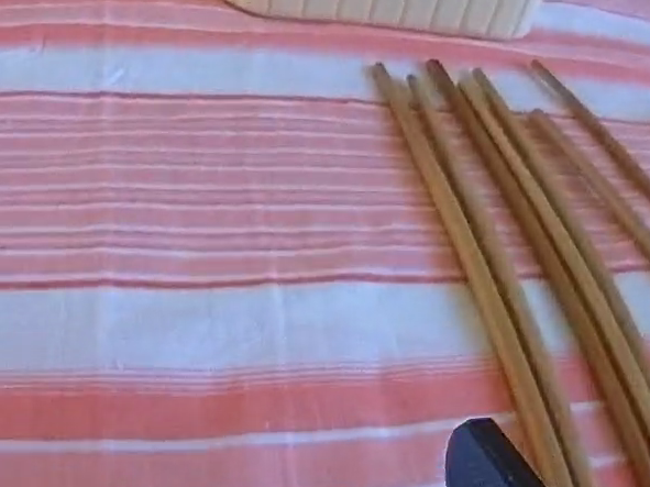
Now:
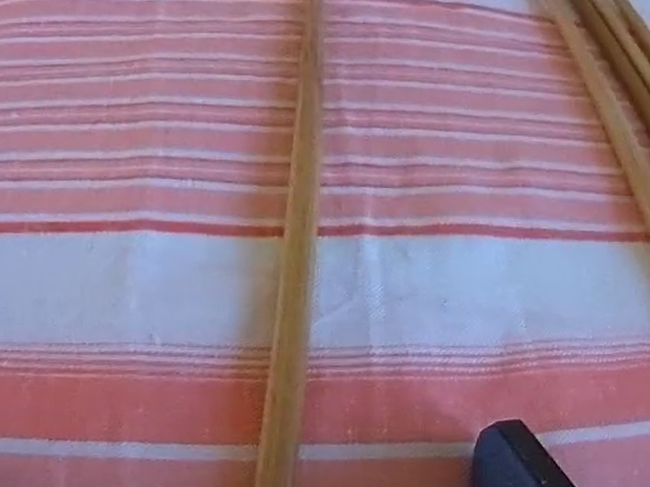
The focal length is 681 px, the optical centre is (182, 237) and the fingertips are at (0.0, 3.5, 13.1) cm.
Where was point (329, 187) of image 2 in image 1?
[243, 250]
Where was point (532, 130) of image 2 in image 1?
[404, 200]
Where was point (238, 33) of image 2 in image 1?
[169, 130]
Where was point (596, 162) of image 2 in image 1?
[454, 222]
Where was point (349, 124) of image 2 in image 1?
[256, 201]
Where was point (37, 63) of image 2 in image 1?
[9, 154]
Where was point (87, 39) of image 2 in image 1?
[47, 135]
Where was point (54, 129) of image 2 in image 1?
[27, 208]
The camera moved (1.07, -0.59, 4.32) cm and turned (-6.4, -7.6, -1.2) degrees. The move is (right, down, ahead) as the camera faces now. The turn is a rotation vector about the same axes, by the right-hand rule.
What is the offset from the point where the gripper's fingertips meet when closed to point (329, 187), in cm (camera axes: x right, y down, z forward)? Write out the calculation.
Same point in image 1: (243, 250)
Lens distortion: too large to triangulate
Depth ≈ 14.2 cm
Right of the camera = (x − centre x) × depth / focal length = (329 − 182) × 14.2 / 681 = 3.1 cm
Down from the camera = (y − centre y) × depth / focal length = (187 − 237) × 14.2 / 681 = -1.0 cm
Offset = (right, down, depth) − fingertips = (3.1, -1.0, 14.2) − (0.0, 3.5, 13.1) = (3.1, -4.5, 1.1) cm
Between the fingers? no
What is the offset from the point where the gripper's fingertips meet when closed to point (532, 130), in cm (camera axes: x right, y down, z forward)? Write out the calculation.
Same point in image 1: (404, 200)
Lens distortion: too large to triangulate
Depth ≈ 15.1 cm
Right of the camera ≈ 8.7 cm
Down from the camera ≈ -2.7 cm
Offset = (right, down, depth) − fingertips = (8.7, -2.7, 15.1) − (0.0, 3.5, 13.1) = (8.7, -6.2, 2.0) cm
Between the fingers? no
